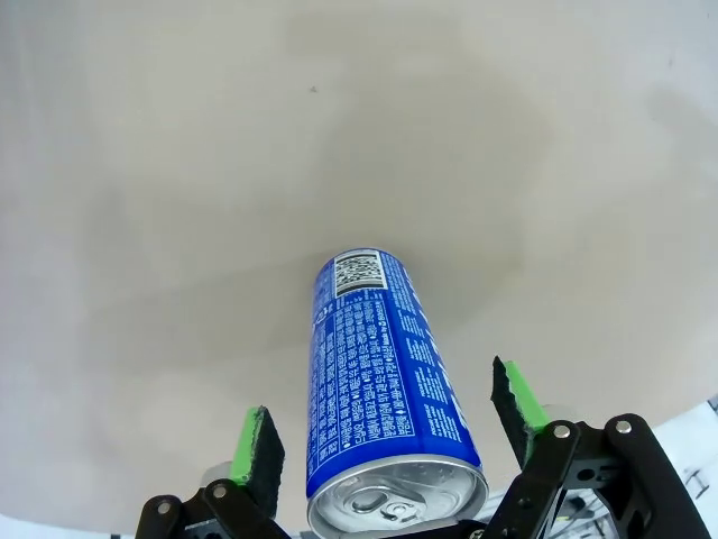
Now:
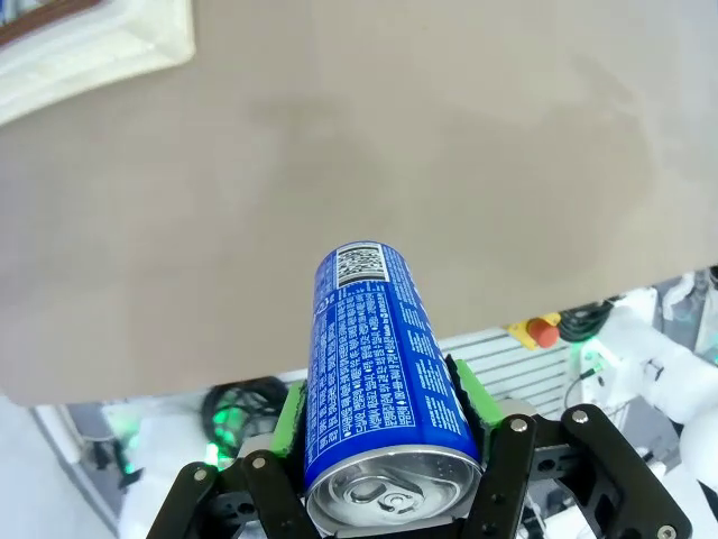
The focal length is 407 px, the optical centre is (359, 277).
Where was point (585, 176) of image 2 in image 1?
[642, 306]
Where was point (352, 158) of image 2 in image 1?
[210, 345]
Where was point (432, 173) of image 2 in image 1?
hidden
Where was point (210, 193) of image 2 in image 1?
[55, 382]
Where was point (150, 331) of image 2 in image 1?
[66, 484]
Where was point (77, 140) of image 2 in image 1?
out of view
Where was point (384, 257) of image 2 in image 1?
moved
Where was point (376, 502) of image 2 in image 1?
moved
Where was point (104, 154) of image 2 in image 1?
out of view
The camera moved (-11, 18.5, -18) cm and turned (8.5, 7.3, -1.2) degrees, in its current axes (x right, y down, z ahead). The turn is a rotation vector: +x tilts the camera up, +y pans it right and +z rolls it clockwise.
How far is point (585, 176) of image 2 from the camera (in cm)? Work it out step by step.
Match in image 1: (642, 306)
Lens distortion: too large to triangulate
Depth by eye ≈ 43.9 cm
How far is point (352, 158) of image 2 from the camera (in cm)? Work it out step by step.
Match in image 1: (210, 345)
Lens distortion: too large to triangulate
Depth by eye ≈ 38.6 cm
